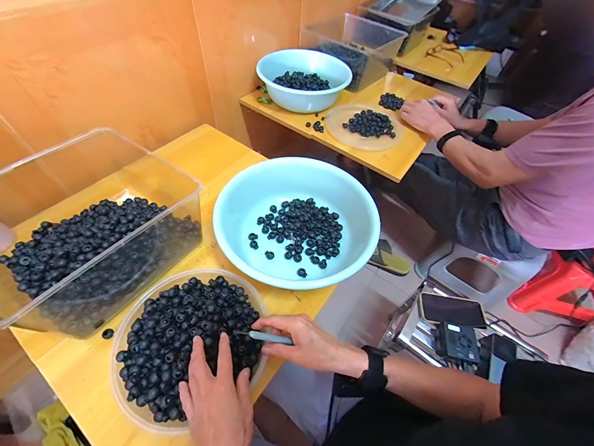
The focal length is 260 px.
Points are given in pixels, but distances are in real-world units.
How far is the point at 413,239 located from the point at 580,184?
34.86 inches

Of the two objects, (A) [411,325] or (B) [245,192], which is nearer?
(B) [245,192]

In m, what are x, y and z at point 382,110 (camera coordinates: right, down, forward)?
(0.297, -0.392, 0.907)

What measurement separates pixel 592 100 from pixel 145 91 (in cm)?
95.5

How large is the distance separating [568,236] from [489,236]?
16.3 cm

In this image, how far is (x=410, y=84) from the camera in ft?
3.514

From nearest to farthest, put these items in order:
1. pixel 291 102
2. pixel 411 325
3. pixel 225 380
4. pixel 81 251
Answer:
pixel 225 380
pixel 81 251
pixel 411 325
pixel 291 102

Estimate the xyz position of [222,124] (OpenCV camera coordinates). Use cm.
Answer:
(-25.7, -33.9, 89.6)

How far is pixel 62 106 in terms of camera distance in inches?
20.67

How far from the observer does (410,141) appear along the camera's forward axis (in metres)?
0.827

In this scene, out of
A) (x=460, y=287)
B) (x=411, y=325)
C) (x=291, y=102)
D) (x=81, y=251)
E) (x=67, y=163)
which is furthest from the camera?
(x=460, y=287)

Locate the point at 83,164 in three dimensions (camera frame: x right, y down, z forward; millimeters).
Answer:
(-491, -134, 599)

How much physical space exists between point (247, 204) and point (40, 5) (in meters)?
0.474

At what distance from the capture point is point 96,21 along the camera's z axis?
20.01 inches

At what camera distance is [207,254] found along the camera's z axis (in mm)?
527

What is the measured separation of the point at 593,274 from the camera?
82.6 centimetres

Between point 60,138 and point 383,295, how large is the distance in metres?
1.065

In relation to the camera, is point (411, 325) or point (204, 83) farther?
point (204, 83)

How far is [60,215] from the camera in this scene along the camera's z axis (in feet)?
1.790

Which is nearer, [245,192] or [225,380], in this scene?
[225,380]

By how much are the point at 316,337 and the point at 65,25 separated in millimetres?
696

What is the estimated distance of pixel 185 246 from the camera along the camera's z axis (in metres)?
0.497

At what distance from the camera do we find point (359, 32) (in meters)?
1.142
